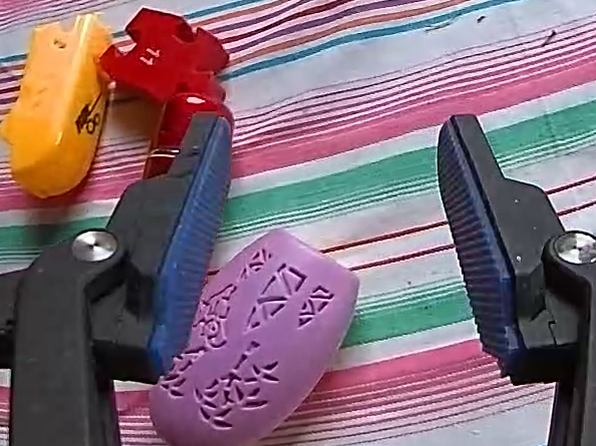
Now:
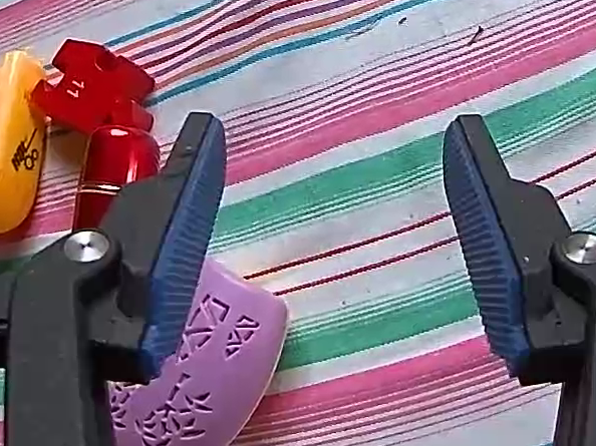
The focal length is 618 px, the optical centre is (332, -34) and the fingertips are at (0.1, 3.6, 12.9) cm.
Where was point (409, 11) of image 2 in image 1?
[487, 11]
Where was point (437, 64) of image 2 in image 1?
[512, 62]
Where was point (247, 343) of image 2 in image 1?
[320, 314]
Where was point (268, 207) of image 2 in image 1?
[340, 186]
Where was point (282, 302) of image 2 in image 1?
[355, 276]
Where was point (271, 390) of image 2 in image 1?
[332, 366]
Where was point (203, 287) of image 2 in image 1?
[277, 259]
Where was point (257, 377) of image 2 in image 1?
[323, 351]
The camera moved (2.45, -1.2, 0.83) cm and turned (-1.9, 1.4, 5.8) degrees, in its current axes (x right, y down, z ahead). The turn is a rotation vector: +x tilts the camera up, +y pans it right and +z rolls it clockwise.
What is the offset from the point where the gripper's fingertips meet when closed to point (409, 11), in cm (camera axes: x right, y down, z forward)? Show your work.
Match in image 1: (487, 11)
Lens distortion: small
Without the rotation = (487, 11) rotated by (1.9, -1.4, -5.8) degrees = (474, -25)
Parallax in x = 474 − 409 = 65 px
Pixels from centre = 474 − 332 = 142 px
Depth = (focal length × move right − pixels from centre × move ahead) ÷ parallax = (618 × 2.45 − 142 × 0.83) ÷ 65 = (1514.1 − 117.86) ÷ 65 = 1396.24 ÷ 65 = 21.5 cm
Right of the camera = (x − centre x) × depth ÷ focal length = (409 − 332) × 21.5 ÷ 618 = 2.7 cm
Down from the camera = (y − centre y) × depth ÷ focal length = (11 − (-34)) × 21.5 ÷ 618 = 1.6 cm
Offset = (right, down, depth) − fingertips = (2.7, 1.6, 21.5) − (0.1, 3.6, 12.9) = (2.6, -2.0, 8.6) cm
Between the fingers? no
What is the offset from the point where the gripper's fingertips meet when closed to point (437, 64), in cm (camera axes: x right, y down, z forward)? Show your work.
Match in image 1: (512, 62)
Lens distortion: too large to triangulate
Estimated depth ≈ 19.2 cm
Right of the camera = (x − centre x) × depth ÷ focal length = (437 − 332) × 19.2 ÷ 618 = 3.3 cm
Down from the camera = (y − centre y) × depth ÷ focal length = (64 − (-34)) × 19.2 ÷ 618 = 3.0 cm
Offset = (right, down, depth) − fingertips = (3.3, 3.0, 19.2) − (0.1, 3.6, 12.9) = (3.2, -0.6, 6.3) cm
Between the fingers? no
